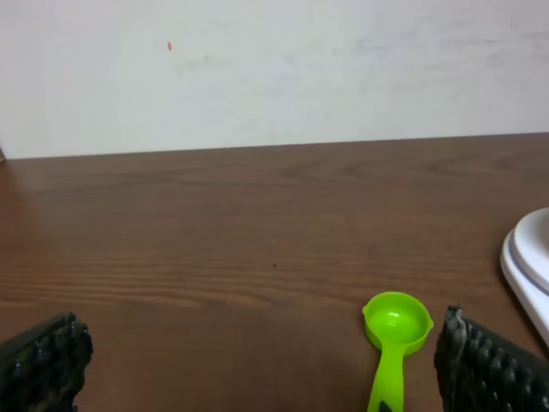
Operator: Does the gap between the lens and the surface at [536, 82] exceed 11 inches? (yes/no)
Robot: Yes
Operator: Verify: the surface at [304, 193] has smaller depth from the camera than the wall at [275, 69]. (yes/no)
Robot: Yes
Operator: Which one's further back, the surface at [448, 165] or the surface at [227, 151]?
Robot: The surface at [227, 151] is further away.
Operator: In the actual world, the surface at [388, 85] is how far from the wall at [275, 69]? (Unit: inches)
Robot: Around 6.7 inches, point to point.
